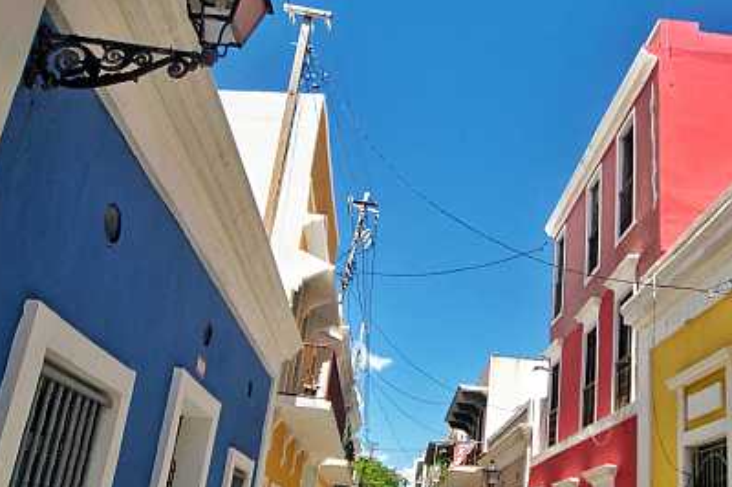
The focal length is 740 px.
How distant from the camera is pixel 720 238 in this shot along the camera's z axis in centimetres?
695

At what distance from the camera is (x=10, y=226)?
10.7 feet

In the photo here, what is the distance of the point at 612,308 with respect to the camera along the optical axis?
1096 cm

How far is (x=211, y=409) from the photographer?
6905 millimetres

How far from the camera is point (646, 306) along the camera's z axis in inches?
356

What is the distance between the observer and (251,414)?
9.34 m

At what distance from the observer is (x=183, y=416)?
694 centimetres

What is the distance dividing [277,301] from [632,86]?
21.0 feet

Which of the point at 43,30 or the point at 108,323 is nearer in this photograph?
the point at 43,30

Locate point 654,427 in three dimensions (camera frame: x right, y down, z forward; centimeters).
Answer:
(346, 221, 845)

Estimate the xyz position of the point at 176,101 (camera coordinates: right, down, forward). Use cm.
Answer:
(-109, -82, 468)

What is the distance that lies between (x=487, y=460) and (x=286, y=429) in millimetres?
10125

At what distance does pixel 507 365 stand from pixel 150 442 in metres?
21.4

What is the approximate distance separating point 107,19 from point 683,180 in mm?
7830

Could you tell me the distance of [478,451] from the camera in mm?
23782

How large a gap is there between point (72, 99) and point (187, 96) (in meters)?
1.07

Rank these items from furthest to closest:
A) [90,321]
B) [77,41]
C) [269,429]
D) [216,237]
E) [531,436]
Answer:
[531,436]
[269,429]
[216,237]
[90,321]
[77,41]

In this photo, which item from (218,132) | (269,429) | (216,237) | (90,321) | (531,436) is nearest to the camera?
(90,321)

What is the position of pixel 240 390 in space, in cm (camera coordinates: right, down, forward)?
(-138, 167, 853)

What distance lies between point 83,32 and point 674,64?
8.56 m

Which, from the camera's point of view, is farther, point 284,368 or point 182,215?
point 284,368

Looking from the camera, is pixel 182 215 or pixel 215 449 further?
pixel 215 449

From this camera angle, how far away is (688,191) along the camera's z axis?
9450mm
